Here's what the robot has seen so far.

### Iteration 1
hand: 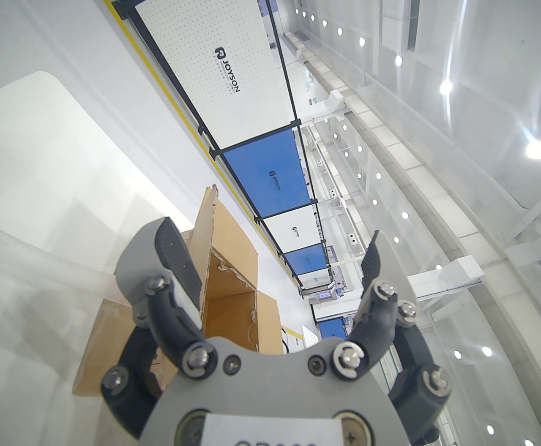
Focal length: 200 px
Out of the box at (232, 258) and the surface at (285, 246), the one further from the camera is the surface at (285, 246).

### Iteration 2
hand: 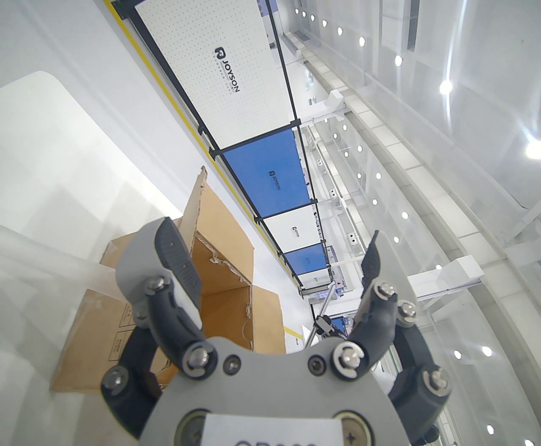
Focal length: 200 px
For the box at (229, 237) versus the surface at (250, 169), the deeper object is the surface at (250, 169).
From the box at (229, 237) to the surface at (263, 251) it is 3.18 metres.
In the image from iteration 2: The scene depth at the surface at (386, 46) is 7.27 metres.
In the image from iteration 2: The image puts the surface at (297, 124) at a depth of 2.39 metres.

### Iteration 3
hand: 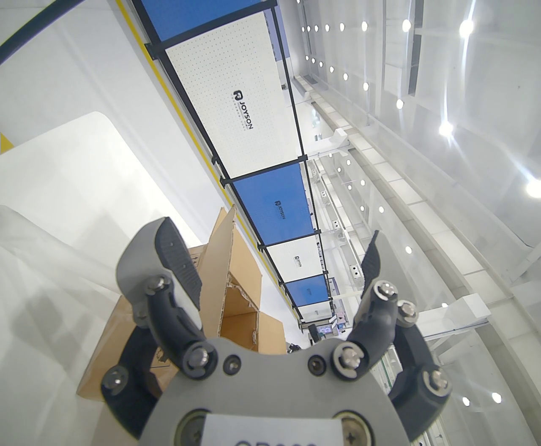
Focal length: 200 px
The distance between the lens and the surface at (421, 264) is 7.42 metres.
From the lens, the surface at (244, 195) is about 2.89 metres away.
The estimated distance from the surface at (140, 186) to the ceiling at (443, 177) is 9.11 metres.
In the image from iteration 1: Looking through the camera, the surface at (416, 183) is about 7.28 metres away.

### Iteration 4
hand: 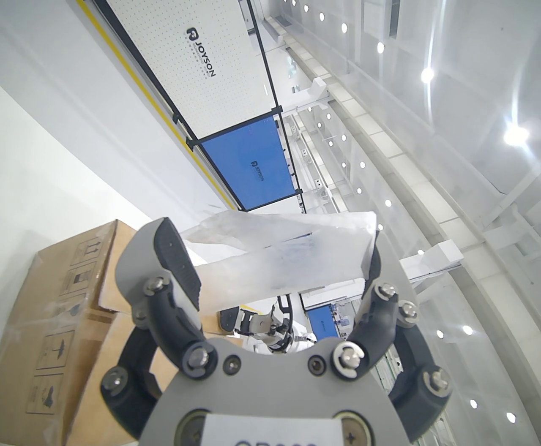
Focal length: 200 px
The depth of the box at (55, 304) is 0.20 metres.
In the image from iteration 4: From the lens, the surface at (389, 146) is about 7.87 metres away.
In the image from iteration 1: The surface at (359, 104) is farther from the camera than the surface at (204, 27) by 7.93 metres.
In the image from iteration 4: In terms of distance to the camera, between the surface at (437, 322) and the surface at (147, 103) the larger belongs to the surface at (437, 322).
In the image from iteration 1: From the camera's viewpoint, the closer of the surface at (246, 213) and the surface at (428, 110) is the surface at (246, 213).
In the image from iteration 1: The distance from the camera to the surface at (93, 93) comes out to 1.07 metres.
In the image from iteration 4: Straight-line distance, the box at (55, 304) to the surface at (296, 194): 3.35 metres.
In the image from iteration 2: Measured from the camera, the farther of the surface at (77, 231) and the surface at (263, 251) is the surface at (263, 251).
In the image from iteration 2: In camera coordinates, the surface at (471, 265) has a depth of 5.61 metres.
